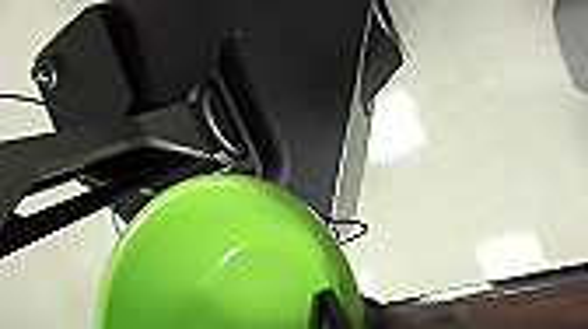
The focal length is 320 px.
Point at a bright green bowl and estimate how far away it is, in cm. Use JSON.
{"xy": [218, 264], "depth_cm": 20.2}
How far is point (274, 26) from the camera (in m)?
0.449
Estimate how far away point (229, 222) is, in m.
0.193
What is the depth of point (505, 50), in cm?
63.5
